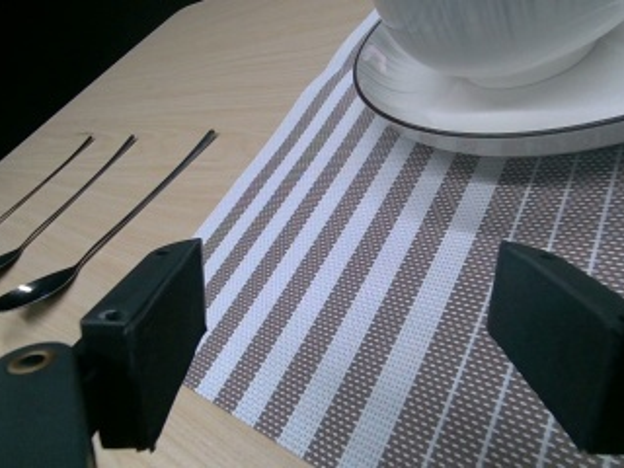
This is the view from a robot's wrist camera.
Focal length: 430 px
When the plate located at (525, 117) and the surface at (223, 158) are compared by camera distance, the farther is the surface at (223, 158).
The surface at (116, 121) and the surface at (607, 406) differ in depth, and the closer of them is the surface at (607, 406).
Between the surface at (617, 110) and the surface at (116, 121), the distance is 44.6 cm.
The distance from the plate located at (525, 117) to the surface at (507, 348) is 12.1 cm.
